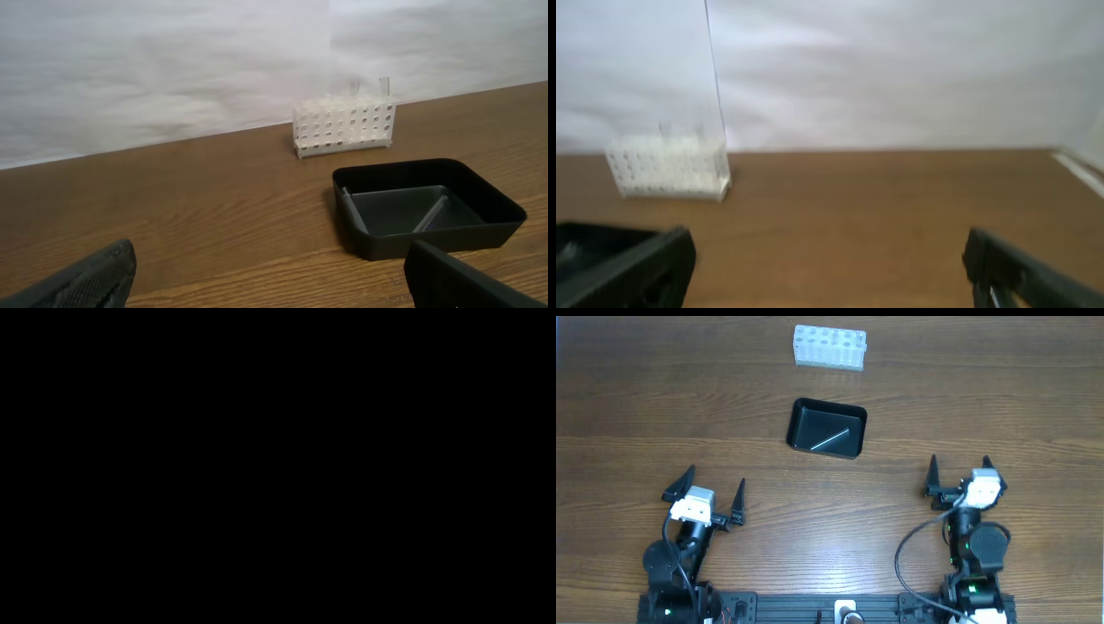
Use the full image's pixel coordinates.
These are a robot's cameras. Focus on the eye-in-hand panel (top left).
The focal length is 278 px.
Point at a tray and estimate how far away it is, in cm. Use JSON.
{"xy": [480, 192], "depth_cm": 35.0}
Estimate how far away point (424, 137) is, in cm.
54.7
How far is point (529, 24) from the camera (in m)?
0.687
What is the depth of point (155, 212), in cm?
40.6
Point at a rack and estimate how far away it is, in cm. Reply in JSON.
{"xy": [344, 129], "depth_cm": 49.6}
